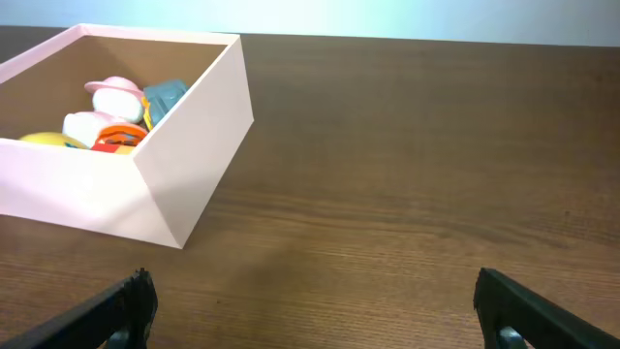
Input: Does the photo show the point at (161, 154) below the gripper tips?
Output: No.
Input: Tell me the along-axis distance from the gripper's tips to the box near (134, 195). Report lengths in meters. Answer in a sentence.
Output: Counting only the direction the gripper points, the box is ahead of the jaw tips by 0.115 m.
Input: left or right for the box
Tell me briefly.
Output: Measured against the claw, the box lies left.
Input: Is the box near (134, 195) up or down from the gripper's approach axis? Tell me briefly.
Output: It's down.
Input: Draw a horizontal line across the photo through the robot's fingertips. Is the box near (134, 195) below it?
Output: No.
